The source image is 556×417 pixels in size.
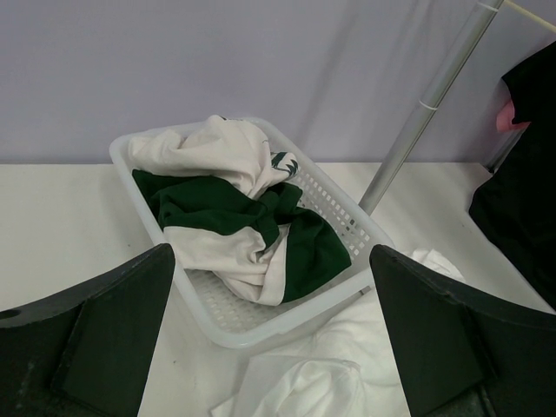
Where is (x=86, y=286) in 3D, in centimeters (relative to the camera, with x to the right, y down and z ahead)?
(-5.5, 2.1, 9.6)

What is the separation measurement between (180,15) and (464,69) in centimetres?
53.6

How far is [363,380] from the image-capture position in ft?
1.252

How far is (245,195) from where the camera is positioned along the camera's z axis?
414 millimetres

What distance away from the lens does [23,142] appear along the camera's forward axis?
517 mm

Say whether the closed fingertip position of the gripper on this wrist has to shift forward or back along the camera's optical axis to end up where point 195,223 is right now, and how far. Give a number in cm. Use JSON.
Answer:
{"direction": "forward", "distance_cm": 23.5}

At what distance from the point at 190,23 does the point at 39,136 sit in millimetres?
292

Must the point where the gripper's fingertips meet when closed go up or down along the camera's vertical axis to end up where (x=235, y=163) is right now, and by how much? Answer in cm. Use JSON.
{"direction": "up", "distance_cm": 7.7}

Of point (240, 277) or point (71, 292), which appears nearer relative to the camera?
point (71, 292)

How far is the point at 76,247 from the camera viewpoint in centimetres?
44.9

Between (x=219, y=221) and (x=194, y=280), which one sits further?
(x=194, y=280)

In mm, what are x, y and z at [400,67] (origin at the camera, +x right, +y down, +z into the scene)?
(219, -263, 612)

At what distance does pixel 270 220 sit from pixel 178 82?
269 mm

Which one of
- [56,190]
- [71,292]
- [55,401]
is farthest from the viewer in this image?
[56,190]

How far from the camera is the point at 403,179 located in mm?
743

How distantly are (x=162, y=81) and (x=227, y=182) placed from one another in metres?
0.221

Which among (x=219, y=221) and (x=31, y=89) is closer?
(x=219, y=221)

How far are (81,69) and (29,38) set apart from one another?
2.43 inches

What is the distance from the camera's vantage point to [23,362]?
6.1cm

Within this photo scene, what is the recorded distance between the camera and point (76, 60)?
1.502 feet

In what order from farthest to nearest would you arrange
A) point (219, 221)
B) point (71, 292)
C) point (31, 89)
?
1. point (31, 89)
2. point (219, 221)
3. point (71, 292)

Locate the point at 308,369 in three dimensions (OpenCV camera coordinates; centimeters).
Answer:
(2.8, 15.0, 31.9)

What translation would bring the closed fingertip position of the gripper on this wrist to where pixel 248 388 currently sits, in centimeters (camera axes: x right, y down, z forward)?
(-2.9, 16.1, 19.3)

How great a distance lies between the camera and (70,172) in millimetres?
546

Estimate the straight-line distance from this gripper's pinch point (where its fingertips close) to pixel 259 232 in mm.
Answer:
278

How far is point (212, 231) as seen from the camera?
1.304 feet

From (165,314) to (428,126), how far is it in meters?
0.653
